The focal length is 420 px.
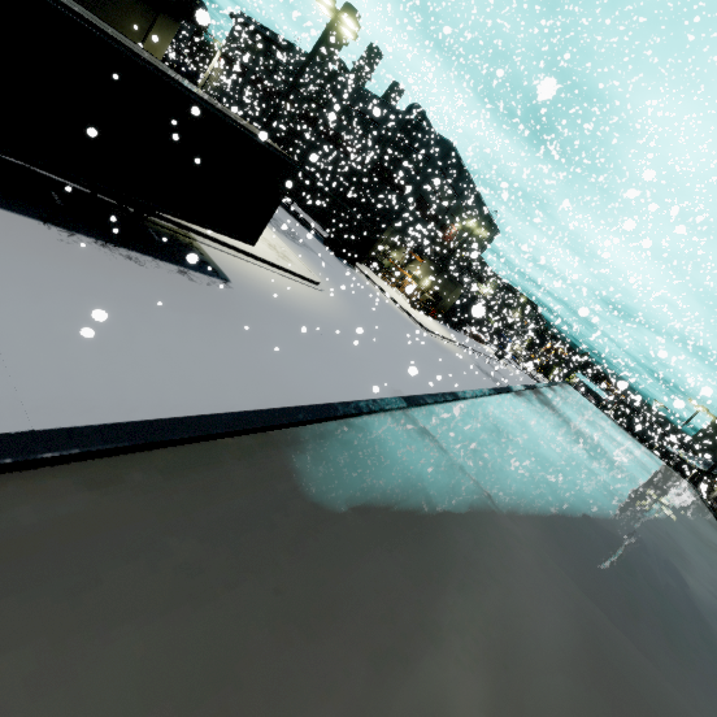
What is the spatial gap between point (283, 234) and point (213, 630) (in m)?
29.1

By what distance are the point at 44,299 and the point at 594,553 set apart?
27.3 feet

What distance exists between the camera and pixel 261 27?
182 feet

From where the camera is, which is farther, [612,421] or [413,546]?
[612,421]

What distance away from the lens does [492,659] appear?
3.02 ft

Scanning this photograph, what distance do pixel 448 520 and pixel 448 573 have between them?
0.72 ft

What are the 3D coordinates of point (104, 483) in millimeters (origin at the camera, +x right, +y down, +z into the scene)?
(-418, 206, 715)

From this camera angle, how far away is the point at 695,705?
4.18ft

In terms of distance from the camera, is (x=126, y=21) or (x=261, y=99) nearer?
(x=126, y=21)

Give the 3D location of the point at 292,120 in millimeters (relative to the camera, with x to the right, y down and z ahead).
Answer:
(-7693, -28368, 49044)

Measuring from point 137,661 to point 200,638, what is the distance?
3.4 inches

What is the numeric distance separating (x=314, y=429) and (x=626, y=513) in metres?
2.52

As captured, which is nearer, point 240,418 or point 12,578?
point 12,578

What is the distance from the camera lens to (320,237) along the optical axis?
40987 millimetres

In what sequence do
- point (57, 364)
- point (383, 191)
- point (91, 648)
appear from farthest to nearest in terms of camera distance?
point (383, 191) > point (57, 364) > point (91, 648)

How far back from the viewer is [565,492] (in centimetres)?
223

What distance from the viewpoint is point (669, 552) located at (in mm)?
2554

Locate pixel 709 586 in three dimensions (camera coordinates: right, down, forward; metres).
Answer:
(2.17, 1.40, 2.50)

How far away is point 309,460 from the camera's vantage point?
3.60ft

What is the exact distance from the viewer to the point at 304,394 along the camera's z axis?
10.4 meters

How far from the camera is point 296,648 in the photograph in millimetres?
684

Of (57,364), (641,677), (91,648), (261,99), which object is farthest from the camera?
(261,99)

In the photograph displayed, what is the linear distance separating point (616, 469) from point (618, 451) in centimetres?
132
